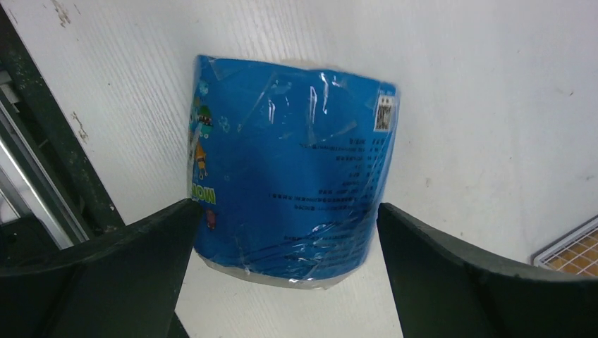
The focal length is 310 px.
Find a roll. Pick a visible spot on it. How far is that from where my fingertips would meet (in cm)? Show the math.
Where the fingertips would meet: at (286, 207), depth ~ 14.9 cm
Roll: at (289, 169), depth ~ 12.6 cm
Forward = object depth - fingertip depth = 12.6 - 14.9 = -2.3 cm
Right of the fingertips ~ 0.2 cm
Down from the fingertips ~ -1.8 cm
Distance = sqrt(forward**2 + right**2 + down**2) = sqrt((-2.3)**2 + 0.2**2 + (-1.8)**2) = 2.9 cm
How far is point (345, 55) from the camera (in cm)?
22.5
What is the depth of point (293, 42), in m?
0.215
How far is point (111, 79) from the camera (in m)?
0.199
